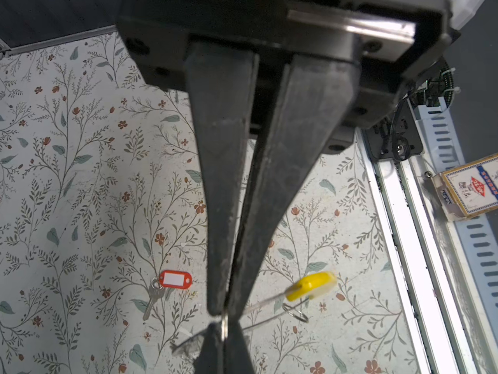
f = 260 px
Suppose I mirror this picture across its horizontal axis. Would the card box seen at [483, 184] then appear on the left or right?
Right.
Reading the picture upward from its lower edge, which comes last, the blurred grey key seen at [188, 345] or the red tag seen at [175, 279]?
The red tag.
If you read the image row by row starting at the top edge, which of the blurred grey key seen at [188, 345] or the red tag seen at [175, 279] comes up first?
The red tag.
